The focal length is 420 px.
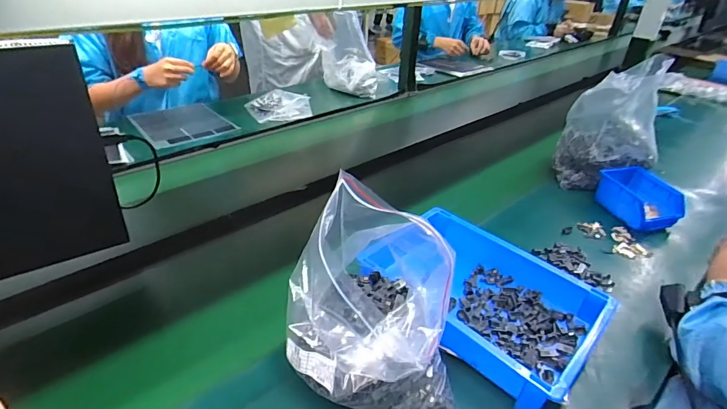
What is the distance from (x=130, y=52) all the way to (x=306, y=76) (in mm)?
713

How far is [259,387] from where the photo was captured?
502mm

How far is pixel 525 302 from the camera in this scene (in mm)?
627

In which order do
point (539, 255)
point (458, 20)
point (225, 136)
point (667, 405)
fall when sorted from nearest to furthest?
point (667, 405) < point (539, 255) < point (225, 136) < point (458, 20)

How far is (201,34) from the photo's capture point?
1.36 m

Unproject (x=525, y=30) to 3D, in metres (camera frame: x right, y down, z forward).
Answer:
(0.995, -1.071, 2.581)

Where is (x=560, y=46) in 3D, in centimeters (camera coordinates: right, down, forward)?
(115.1, -92.3, 245.2)

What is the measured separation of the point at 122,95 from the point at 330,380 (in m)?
1.10

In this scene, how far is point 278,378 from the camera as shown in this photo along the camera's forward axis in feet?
1.67

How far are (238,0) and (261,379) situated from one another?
0.42m

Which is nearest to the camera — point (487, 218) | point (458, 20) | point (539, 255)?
point (539, 255)

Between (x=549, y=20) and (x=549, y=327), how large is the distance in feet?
8.18

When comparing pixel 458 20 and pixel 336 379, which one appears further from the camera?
pixel 458 20

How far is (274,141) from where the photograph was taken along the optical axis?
1.21 metres

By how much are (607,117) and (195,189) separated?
0.97 meters

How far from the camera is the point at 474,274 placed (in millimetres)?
674

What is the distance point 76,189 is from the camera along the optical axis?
0.59 metres

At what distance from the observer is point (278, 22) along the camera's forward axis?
1.11 m

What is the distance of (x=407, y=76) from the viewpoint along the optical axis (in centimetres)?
150.8

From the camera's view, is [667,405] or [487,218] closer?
[667,405]

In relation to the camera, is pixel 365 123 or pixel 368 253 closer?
pixel 368 253

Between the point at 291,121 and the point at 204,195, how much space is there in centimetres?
37.5

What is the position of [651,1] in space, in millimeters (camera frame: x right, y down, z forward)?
(592, -417, 862)
